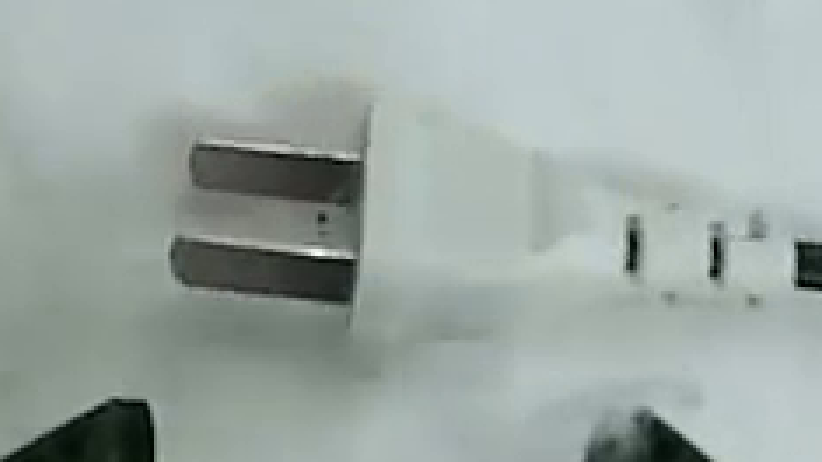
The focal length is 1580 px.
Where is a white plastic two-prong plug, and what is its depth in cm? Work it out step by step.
Location: (449, 225)
Endpoints: (189, 159), (668, 304)
Apparent size = sqrt((668 - 189)^2 + (304 - 159)^2) = 500 px
Real size ≈ 4.8 cm
Depth = focal length * real size / apparent size = 1580 * 4.8 / 500 = 15.2 cm
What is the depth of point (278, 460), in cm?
16.4
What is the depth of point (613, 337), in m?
0.154
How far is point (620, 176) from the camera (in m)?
0.149
